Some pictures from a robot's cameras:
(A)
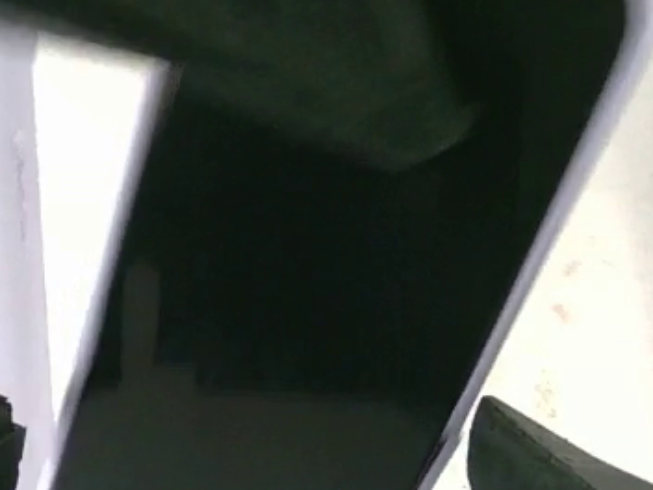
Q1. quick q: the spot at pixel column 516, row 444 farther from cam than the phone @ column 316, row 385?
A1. no

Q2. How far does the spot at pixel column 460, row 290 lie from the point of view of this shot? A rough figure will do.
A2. ~6 inches

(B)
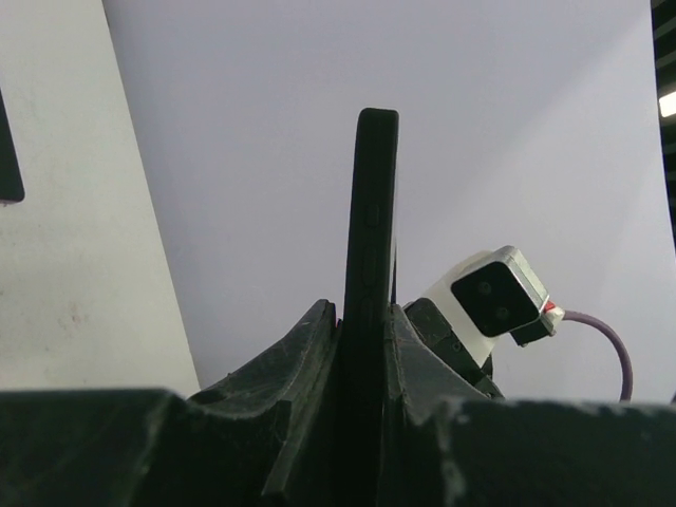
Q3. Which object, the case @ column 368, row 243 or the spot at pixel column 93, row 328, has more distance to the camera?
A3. the spot at pixel column 93, row 328

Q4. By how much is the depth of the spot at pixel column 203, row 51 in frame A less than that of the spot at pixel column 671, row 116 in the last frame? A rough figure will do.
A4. 70 inches

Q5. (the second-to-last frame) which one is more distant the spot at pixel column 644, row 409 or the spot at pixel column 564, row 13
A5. the spot at pixel column 644, row 409

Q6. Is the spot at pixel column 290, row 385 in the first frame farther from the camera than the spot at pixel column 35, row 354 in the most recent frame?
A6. no

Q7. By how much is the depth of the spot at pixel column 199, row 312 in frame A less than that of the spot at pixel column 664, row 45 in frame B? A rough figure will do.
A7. 69 inches

